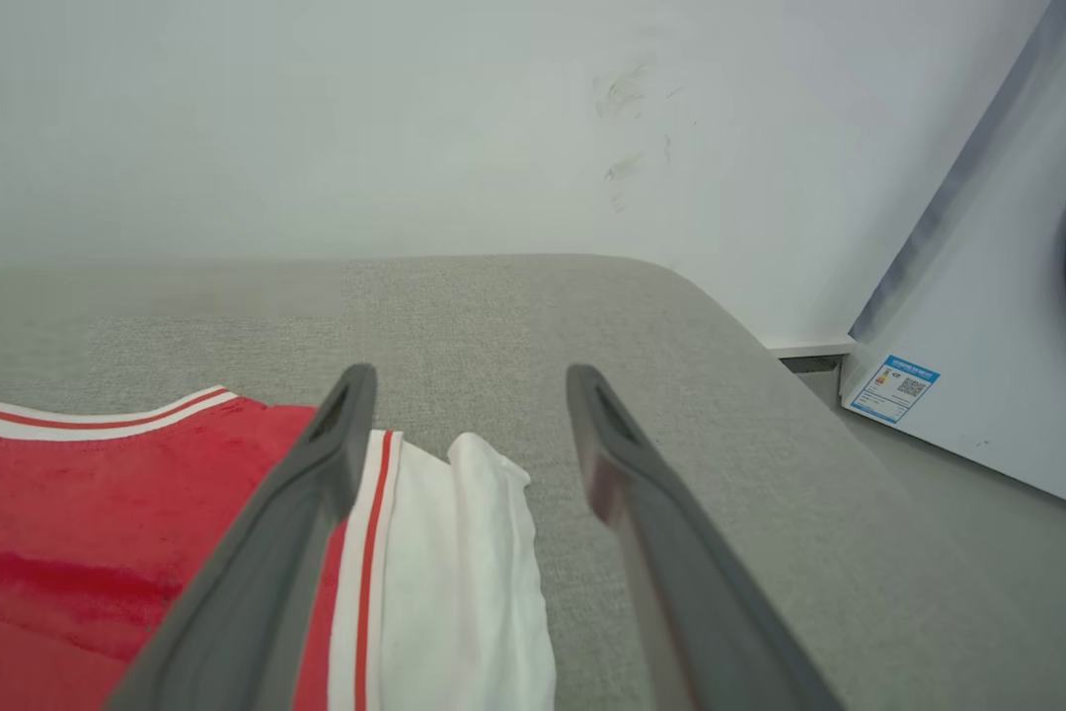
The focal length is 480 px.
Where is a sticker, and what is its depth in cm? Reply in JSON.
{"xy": [894, 388], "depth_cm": 73.2}
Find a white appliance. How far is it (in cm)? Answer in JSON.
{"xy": [1000, 327], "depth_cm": 61.5}
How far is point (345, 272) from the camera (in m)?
0.384
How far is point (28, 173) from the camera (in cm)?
48.0
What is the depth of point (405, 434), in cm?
24.4
